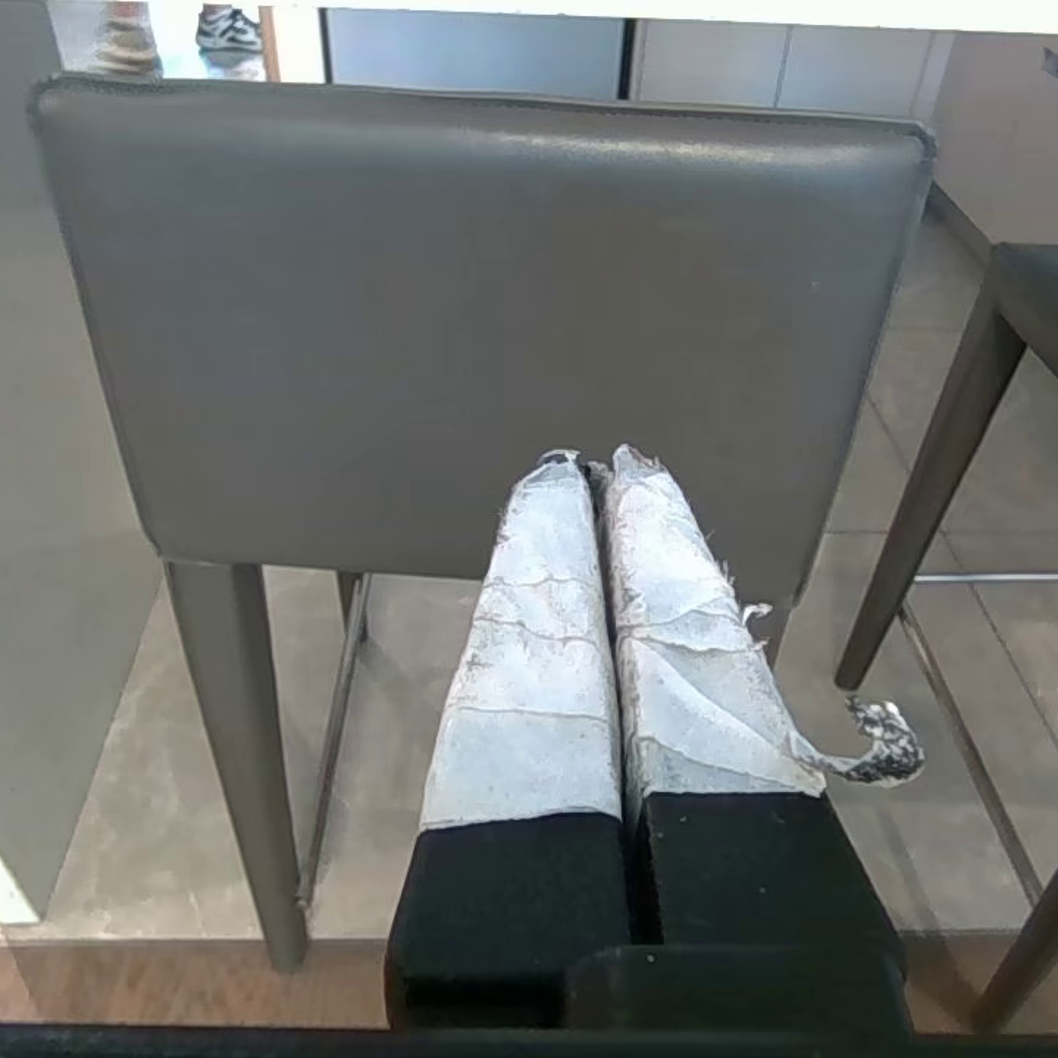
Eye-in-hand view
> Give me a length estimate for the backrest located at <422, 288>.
352 millimetres.
